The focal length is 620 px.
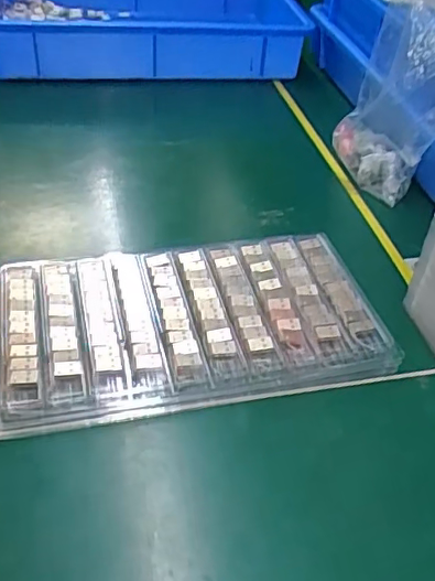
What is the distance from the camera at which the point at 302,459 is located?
40.9 centimetres

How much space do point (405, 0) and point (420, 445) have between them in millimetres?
466

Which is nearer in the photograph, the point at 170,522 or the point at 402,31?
the point at 170,522

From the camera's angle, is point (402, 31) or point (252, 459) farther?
point (402, 31)

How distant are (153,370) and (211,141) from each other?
1.287 feet

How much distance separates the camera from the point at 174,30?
80.5 centimetres

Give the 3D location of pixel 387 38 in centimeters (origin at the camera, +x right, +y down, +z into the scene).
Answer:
(17.8, -26.5, 64.7)

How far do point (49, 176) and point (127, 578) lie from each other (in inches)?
17.62

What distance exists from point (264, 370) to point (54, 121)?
1.441ft

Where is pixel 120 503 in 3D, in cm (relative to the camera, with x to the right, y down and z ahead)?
(-5.9, 13.0, 38.3)

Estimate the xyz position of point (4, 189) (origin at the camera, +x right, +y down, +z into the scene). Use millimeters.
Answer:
(-220, -105, 658)

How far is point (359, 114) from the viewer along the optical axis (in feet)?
2.295

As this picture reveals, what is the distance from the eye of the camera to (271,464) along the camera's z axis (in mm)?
405

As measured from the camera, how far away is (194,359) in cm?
45.6

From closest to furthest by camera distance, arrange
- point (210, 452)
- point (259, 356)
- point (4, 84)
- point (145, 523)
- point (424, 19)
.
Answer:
point (145, 523), point (210, 452), point (259, 356), point (424, 19), point (4, 84)

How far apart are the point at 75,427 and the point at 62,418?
1.1 centimetres

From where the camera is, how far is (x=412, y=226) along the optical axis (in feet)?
2.046

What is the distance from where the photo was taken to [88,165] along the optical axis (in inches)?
27.20

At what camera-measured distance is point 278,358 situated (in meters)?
0.464

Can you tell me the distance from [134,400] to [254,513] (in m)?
0.111

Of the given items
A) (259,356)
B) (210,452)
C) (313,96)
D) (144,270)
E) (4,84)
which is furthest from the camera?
(313,96)

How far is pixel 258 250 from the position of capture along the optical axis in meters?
0.555

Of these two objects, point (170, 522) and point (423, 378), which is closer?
point (170, 522)
